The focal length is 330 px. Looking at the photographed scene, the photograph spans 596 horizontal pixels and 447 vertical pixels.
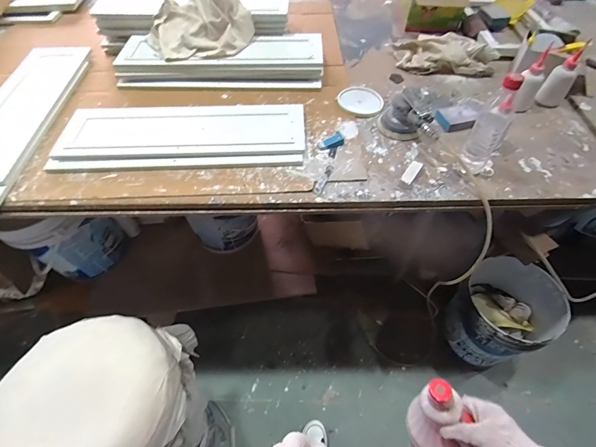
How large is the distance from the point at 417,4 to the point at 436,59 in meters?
0.267

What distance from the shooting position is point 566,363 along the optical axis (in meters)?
1.261

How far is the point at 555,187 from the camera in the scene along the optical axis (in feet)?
2.426

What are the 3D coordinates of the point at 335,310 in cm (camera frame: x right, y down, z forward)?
(15.4, 35.8, 135.9)

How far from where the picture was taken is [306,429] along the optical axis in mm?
1102

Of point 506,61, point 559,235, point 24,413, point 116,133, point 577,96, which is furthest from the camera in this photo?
point 559,235

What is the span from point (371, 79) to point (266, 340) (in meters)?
1.026

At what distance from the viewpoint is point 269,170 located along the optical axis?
0.772m

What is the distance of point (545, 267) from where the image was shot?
1.037 metres

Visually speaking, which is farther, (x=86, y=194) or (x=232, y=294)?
(x=232, y=294)

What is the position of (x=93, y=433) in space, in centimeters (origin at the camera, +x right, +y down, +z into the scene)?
(-38.3, 39.3, 62.1)

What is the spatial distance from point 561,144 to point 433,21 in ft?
2.148

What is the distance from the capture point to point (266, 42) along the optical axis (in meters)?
0.986

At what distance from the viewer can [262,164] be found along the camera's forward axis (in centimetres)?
77.1

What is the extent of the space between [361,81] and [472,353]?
3.286 ft

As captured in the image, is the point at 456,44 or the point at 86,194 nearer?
the point at 86,194

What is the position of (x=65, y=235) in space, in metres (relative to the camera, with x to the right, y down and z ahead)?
(-0.749, 0.040, 1.074)

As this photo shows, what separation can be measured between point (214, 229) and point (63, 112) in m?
0.560

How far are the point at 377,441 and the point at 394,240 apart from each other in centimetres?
71.0

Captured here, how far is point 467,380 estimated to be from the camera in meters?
1.270

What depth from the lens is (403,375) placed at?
4.061 feet

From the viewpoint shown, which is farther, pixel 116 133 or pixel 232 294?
pixel 232 294

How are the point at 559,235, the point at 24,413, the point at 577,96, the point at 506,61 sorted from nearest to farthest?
the point at 24,413 < the point at 577,96 < the point at 506,61 < the point at 559,235
